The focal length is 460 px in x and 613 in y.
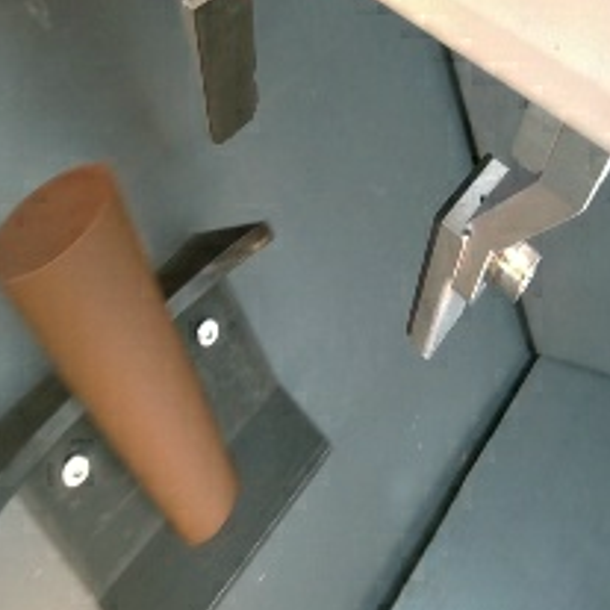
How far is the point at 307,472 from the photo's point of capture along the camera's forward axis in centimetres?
23.7

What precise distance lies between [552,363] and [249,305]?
0.280 meters

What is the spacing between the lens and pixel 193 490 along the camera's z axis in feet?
0.627

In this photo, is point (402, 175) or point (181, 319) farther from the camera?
point (402, 175)

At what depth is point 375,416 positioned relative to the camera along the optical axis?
30.9 cm

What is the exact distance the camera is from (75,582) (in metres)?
0.212

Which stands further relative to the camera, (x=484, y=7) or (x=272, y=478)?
(x=272, y=478)

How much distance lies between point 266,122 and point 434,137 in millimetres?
135

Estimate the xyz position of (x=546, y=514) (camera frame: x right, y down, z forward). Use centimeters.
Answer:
(17.8, 11.6, 34.0)

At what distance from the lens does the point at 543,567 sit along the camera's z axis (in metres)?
0.325

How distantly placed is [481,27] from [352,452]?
0.247m

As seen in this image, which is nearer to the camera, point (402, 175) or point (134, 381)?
point (134, 381)

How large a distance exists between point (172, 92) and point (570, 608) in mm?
353

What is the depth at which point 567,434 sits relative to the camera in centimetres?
36.6

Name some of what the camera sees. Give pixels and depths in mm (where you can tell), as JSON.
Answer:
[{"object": "dark plate", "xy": [166, 526]}, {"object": "rounded brown cylinder", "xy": [125, 343], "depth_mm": 129}]

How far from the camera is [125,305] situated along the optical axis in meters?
0.124

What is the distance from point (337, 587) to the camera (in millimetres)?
297

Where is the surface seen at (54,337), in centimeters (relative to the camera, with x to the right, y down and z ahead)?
(-6.4, 0.6, 11.6)
